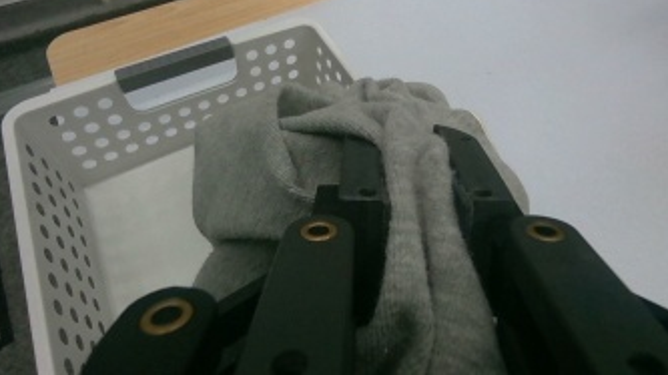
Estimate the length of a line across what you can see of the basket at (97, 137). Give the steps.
Real size: about 22.5 cm
Edges: (21, 258), (315, 28)
Apparent size = sqrt((315 - 21)^2 + (258 - 28)^2) = 373 px
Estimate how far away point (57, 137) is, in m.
0.284
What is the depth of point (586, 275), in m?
0.061
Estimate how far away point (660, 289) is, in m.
0.314
